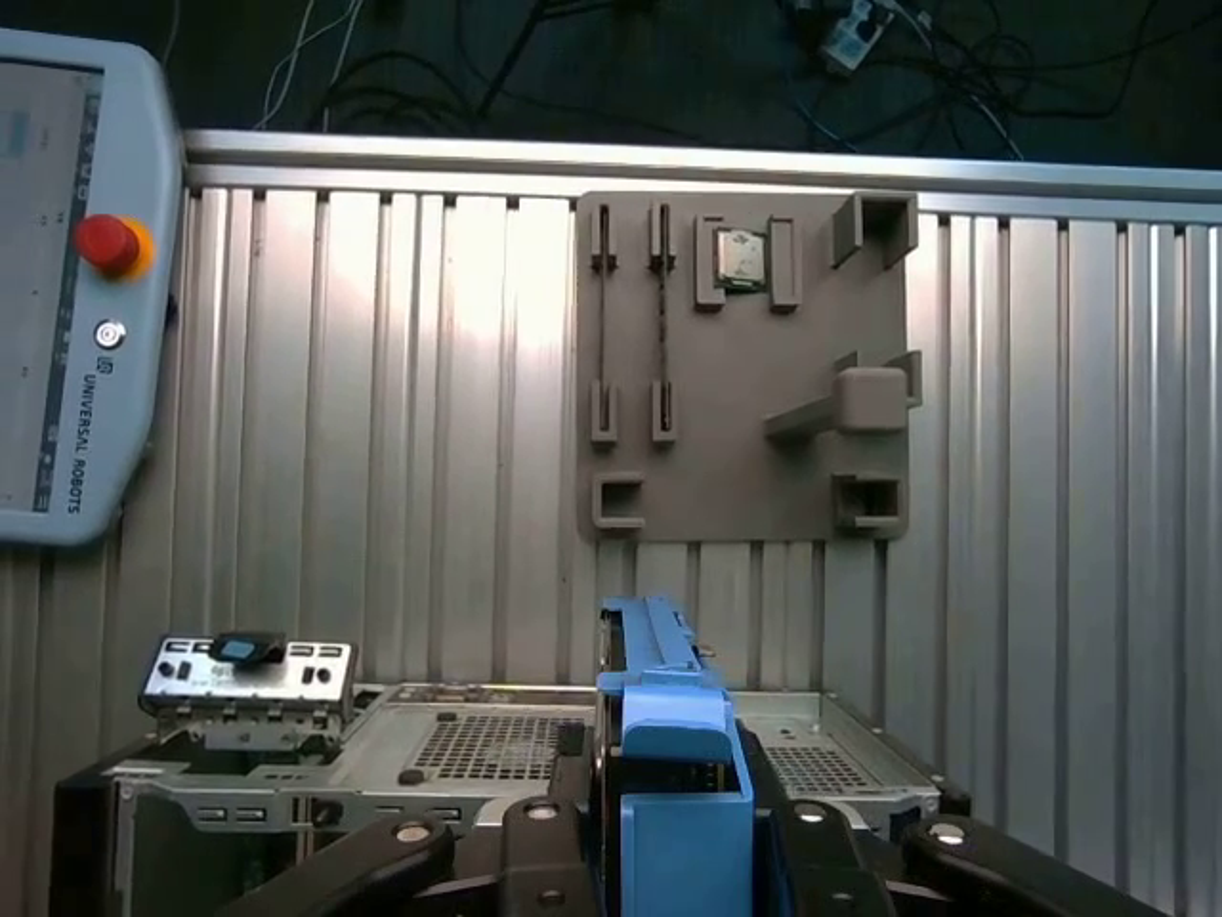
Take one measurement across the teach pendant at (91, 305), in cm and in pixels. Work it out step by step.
Real size ≈ 29.1 cm
Edge pixels: (91, 39), (91, 539)
Apparent size = 539 - 39 = 500 px
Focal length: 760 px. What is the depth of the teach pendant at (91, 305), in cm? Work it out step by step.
Depth = focal length × real size / apparent size = 760 × 29.1 / 500 = 44.2 cm
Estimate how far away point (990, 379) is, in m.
0.483
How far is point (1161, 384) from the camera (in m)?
0.487
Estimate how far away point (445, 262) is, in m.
0.474
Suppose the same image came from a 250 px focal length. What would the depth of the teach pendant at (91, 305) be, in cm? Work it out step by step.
Depth = focal length × real size / apparent size = 250 × 29.1 / 500 = 14.6 cm
